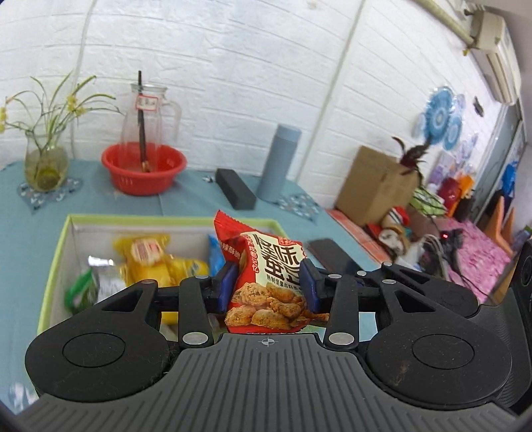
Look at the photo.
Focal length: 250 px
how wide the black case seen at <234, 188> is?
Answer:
5.7 cm
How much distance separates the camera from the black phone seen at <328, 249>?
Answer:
48.6 cm
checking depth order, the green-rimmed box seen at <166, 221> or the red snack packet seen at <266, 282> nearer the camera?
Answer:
the red snack packet
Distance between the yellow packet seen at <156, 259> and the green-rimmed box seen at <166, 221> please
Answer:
6.5 cm
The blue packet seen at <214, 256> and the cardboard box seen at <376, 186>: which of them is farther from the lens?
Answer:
the cardboard box
